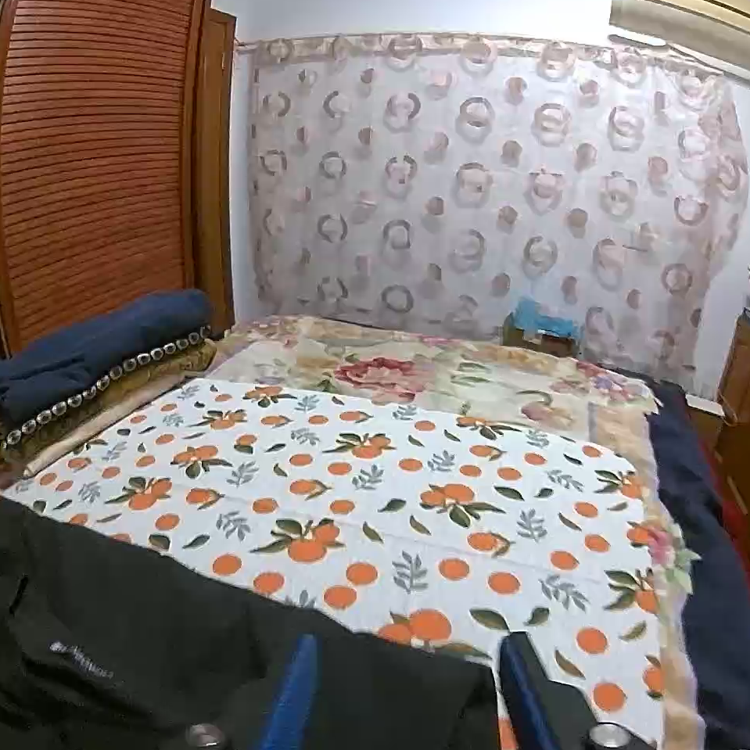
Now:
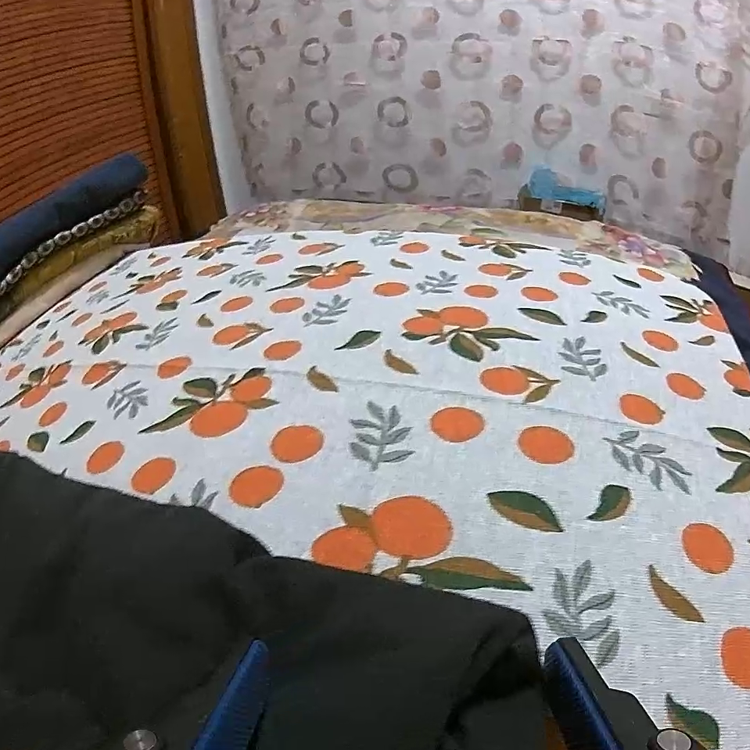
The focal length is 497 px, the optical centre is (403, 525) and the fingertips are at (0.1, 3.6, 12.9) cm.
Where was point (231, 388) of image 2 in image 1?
[312, 530]
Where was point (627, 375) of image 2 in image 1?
[559, 537]
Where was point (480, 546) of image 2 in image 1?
[466, 637]
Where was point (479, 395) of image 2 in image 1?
[466, 551]
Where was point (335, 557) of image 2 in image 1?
[390, 637]
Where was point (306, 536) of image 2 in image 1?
[373, 626]
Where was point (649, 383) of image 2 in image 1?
[572, 542]
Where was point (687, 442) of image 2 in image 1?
[589, 580]
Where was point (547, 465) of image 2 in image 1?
[503, 595]
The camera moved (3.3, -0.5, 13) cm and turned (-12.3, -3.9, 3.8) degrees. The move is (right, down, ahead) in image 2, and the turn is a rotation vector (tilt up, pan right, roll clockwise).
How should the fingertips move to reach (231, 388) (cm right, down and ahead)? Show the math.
Same point in image 1: (312, 530)
Lens distortion: too large to triangulate
Depth: about 19.9 cm
Right of the camera: about -7.4 cm
Down from the camera: about -5.9 cm
Offset = (right, down, depth) - fingertips = (-7.4, -5.9, 19.9) - (0.1, 3.6, 12.9) = (-7.5, -9.5, 7.0) cm
Between the fingers? no
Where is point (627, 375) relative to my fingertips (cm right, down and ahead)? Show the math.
Same point in image 1: (559, 537)
Lens distortion: too large to triangulate
Depth: about 19.5 cm
Right of the camera: about 9.8 cm
Down from the camera: about -6.6 cm
Offset = (right, down, depth) - fingertips = (9.8, -6.6, 19.5) - (0.1, 3.6, 12.9) = (9.7, -10.2, 6.6) cm
Between the fingers? no
